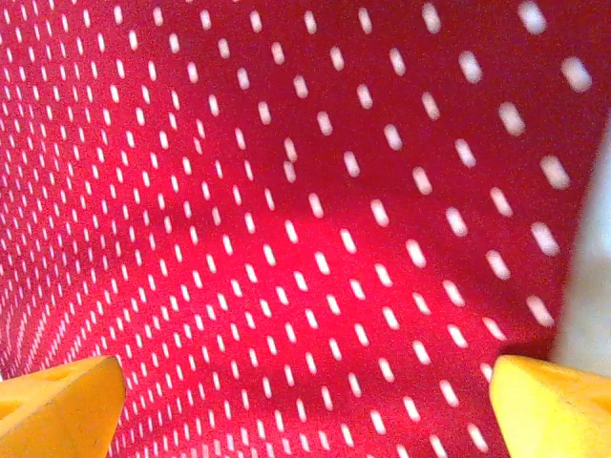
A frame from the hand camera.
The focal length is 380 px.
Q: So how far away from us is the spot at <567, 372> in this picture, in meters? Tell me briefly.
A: Roughly 0.079 m.
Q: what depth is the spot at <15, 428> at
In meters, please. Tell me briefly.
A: Around 0.060 m.
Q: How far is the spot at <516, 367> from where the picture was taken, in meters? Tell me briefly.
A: I'd estimate 0.084 m.
